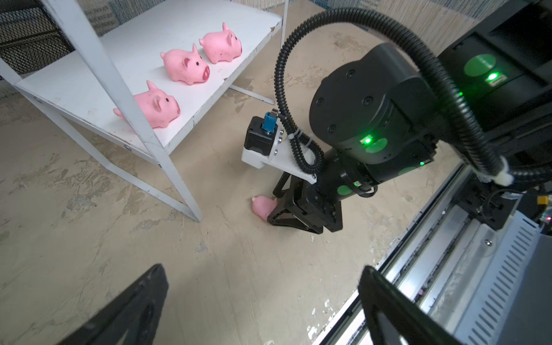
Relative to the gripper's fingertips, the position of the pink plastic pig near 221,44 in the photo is higher.
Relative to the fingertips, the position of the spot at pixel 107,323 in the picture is lower.
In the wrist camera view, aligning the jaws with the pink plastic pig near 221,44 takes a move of 5 cm to the left and 10 cm up.
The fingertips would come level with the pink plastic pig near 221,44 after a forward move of 20 cm.
